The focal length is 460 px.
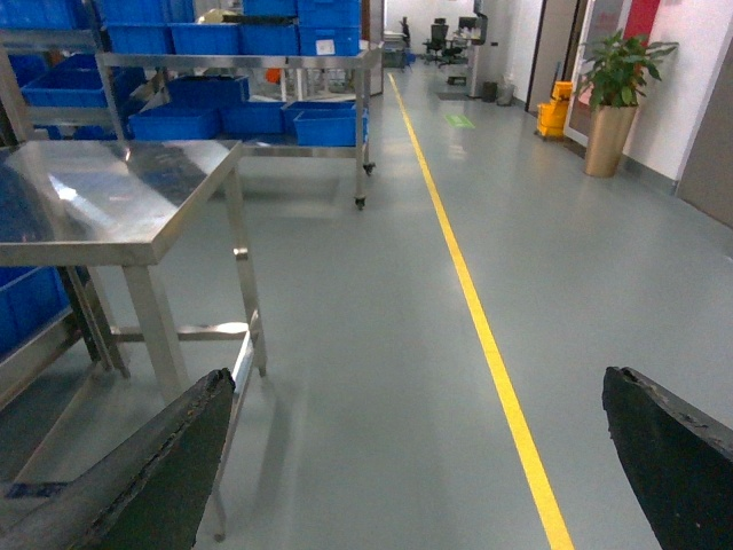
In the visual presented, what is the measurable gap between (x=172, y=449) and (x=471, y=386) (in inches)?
61.26

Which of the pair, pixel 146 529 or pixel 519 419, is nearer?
pixel 146 529

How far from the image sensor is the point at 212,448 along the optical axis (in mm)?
90

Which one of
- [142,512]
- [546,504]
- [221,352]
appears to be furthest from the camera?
[221,352]

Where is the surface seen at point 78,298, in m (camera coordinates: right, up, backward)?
(-0.890, -0.038, -1.374)

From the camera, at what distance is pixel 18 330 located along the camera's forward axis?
1.296 meters

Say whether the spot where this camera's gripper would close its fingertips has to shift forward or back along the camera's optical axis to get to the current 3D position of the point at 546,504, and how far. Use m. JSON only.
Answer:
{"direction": "forward", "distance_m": 1.079}

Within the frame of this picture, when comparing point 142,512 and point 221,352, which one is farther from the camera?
point 221,352

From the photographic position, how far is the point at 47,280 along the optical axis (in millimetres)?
1405

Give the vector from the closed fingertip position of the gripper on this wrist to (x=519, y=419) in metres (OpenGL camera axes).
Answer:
(0.438, -0.394, -1.327)

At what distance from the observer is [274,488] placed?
47.60 inches

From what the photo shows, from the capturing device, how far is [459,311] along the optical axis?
195.8 cm

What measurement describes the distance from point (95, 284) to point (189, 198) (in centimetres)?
75.2

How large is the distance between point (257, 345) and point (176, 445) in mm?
1506

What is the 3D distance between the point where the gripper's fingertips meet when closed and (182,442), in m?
0.048

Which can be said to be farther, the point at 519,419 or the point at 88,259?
the point at 519,419

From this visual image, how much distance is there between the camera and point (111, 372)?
1581mm

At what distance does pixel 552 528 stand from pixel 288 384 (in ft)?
2.895

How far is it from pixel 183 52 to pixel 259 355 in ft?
6.434

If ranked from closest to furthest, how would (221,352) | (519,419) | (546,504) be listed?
(546,504) < (519,419) < (221,352)

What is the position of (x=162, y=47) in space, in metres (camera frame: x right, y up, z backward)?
(-1.180, 1.320, -2.532)

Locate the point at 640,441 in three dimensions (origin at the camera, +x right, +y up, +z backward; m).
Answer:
(0.051, -0.030, -0.088)

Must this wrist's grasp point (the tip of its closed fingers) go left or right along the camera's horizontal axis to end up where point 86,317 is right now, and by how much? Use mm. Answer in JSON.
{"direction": "left", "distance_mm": 898}

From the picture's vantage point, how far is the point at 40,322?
1382mm

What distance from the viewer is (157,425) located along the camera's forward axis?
0.080m

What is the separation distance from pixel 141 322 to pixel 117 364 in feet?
3.123

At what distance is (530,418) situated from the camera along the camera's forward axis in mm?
1434
